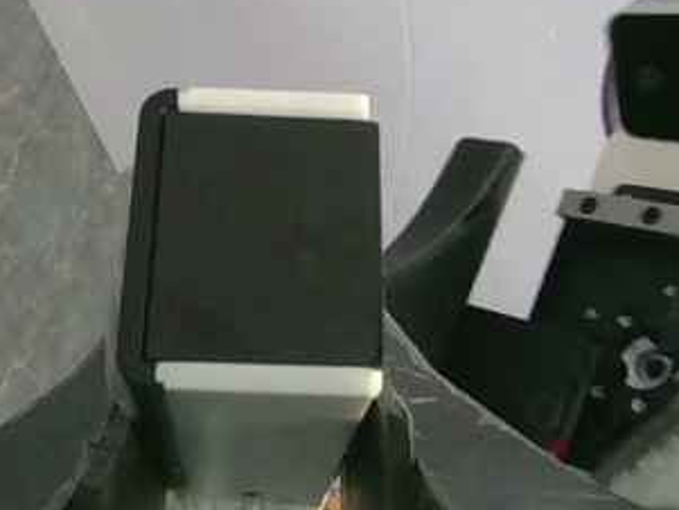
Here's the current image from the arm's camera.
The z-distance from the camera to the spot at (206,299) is 3.3 inches.
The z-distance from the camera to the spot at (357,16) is 30.9 inches.
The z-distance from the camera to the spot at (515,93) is 30.8 inches.
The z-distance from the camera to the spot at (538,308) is 11.8 inches.
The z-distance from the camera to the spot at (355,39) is 31.1 inches.
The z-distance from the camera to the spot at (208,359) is 3.3 inches.
